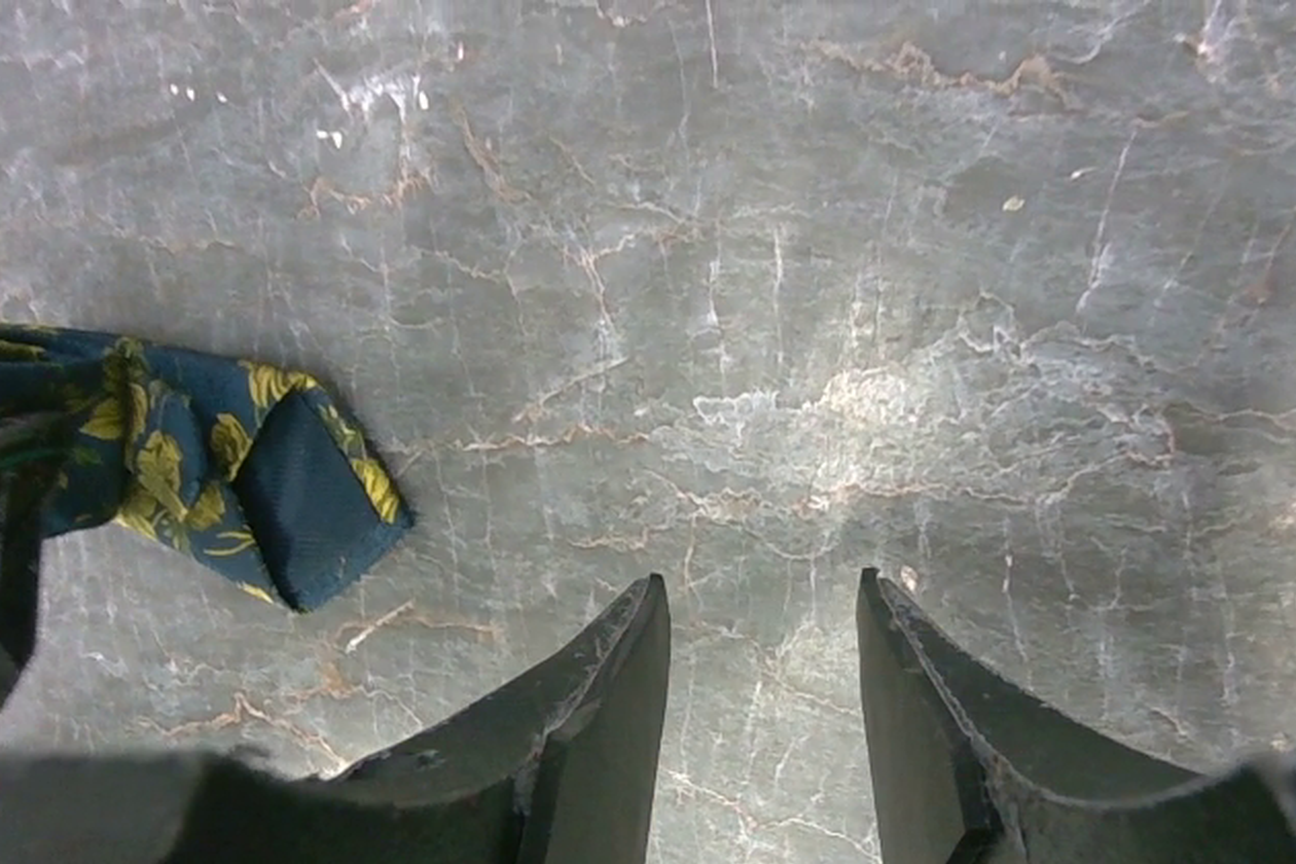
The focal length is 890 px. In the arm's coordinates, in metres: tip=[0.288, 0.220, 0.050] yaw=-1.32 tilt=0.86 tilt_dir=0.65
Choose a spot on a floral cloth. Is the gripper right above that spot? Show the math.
Floral cloth: at (221, 457)
Going straight down, the gripper lands at: (845, 556)
Offset right in the picture ≈ -0.189 m
Offset up in the picture ≈ 0.016 m
Picture right, in the arm's axes = (cos(yaw), sin(yaw)) = (cos(-1.32), sin(-1.32)) = (0.248, -0.969)
Picture up, in the arm's axes = (-sin(yaw), cos(yaw)) = (0.969, 0.248)
Move = offset right * picture right + offset up * picture up = -0.189 * (0.248, -0.969) + 0.016 * (0.969, 0.248) = (-0.031, 0.187) m
New position = tip + move = (0.288, 0.220) + (-0.031, 0.187) = (0.257, 0.407) m
Length of the move = sqrt((-0.031)^2 + 0.187^2) = 0.190 m
Lined up (within 0.02 m)? 0.190 >= 0.02, so no
